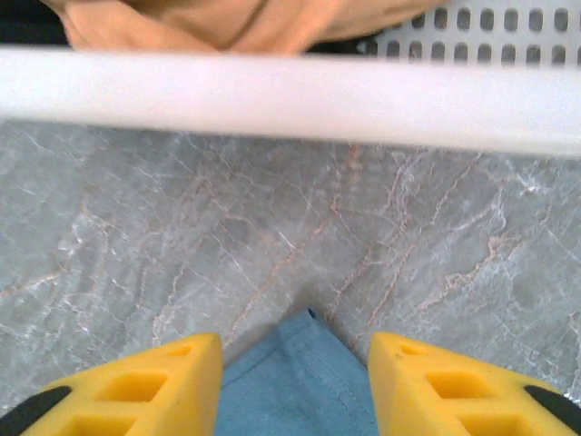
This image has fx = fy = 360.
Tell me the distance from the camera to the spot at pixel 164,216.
about 17 cm
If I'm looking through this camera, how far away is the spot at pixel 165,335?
about 17 cm
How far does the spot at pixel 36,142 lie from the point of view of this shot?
about 19 cm
